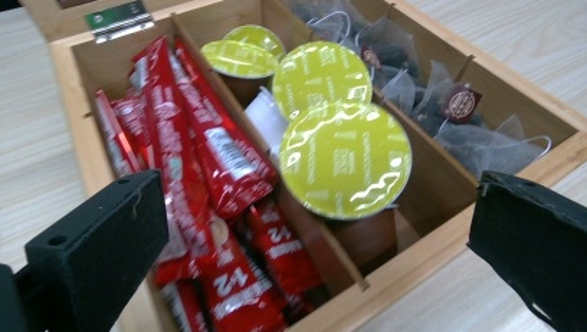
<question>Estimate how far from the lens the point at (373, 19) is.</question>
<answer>0.239 m</answer>
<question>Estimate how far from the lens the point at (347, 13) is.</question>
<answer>0.234 m</answer>
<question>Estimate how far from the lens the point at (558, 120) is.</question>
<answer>0.159 m</answer>
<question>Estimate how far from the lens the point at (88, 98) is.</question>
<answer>0.173 m</answer>
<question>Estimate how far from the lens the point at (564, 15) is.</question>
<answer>0.350 m</answer>
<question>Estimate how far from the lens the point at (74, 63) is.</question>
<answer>0.186 m</answer>
